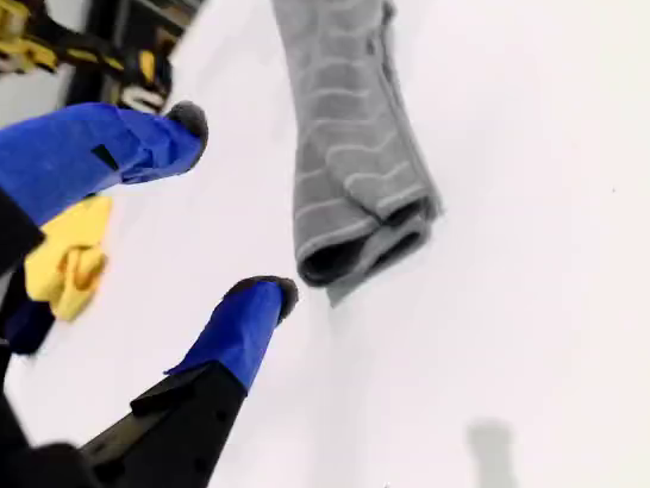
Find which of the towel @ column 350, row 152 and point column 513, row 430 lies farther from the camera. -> The towel @ column 350, row 152.
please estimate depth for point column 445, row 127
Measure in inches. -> Roughly 10.0 in from the viewpoint.
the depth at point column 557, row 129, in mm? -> The camera is 214 mm from point column 557, row 129.
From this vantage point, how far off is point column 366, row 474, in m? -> Roughly 0.229 m.
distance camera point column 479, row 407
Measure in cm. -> It's about 20.6 cm away.
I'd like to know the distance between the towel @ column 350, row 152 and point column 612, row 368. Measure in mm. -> Roughly 135 mm in a straight line.
